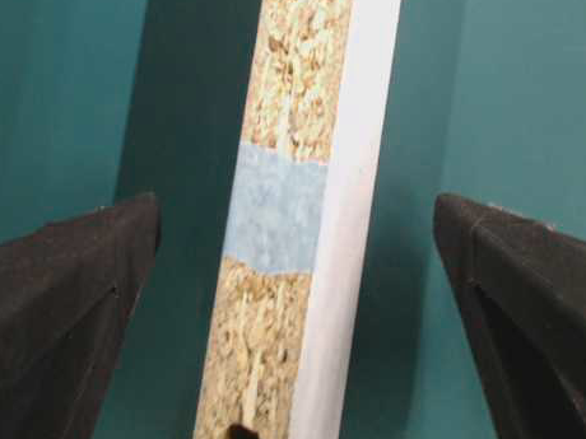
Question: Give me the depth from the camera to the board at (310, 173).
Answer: 13.3 centimetres.

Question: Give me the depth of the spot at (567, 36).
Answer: 17.3 centimetres.

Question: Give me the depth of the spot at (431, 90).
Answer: 17.9 centimetres.

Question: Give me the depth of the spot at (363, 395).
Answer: 17.9 centimetres.

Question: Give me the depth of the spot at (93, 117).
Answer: 19.8 centimetres.

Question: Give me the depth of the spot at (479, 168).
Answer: 17.6 centimetres.

